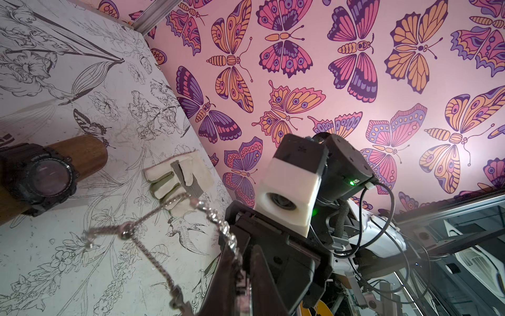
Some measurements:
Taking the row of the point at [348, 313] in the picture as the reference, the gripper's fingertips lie above it.
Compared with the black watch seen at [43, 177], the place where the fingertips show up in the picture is lower.
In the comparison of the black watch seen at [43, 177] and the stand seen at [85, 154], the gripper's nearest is the black watch.
